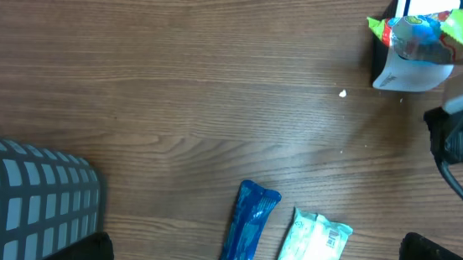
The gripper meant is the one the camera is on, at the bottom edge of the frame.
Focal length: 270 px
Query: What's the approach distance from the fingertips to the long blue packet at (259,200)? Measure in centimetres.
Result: 23.8 centimetres
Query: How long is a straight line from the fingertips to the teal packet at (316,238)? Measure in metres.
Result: 0.304 metres
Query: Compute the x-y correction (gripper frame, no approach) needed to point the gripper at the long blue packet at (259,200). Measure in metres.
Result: right 0.010 metres, then down 0.154 metres
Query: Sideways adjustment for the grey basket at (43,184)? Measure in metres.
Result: left 0.196 metres
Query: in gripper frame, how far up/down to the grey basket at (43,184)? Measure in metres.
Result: down 0.067 metres
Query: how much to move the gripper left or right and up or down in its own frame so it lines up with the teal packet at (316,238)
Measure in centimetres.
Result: right 8.8 centimetres, then down 19.9 centimetres
